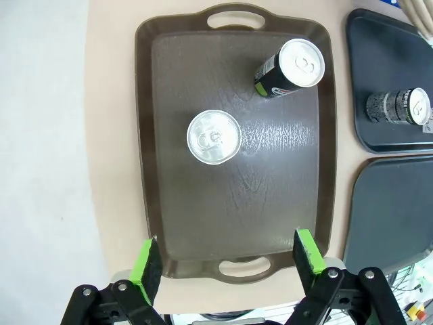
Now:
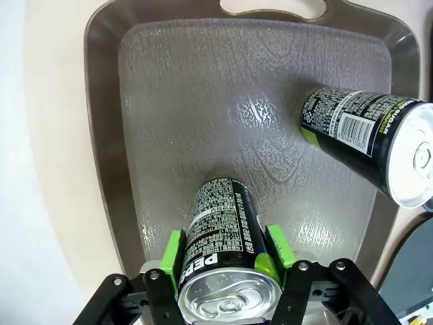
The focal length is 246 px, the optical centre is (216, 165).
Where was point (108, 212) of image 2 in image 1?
[140, 135]
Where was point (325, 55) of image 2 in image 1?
[267, 47]
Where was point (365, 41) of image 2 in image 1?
[292, 37]
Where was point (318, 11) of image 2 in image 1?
[261, 23]
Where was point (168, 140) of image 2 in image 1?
[178, 95]
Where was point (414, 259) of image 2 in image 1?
[376, 203]
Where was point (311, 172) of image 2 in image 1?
[266, 115]
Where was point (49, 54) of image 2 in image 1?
[106, 47]
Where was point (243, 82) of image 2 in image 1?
[221, 63]
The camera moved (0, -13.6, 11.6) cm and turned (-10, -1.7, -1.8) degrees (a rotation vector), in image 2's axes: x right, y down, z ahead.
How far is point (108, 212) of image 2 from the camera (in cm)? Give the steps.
Same point in image 1: (140, 135)
Lens distortion: too large to triangulate
Depth ≈ 18.9 cm
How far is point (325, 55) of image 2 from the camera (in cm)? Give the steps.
Same point in image 1: (267, 47)
Lens distortion: too large to triangulate
Depth ≈ 17.8 cm
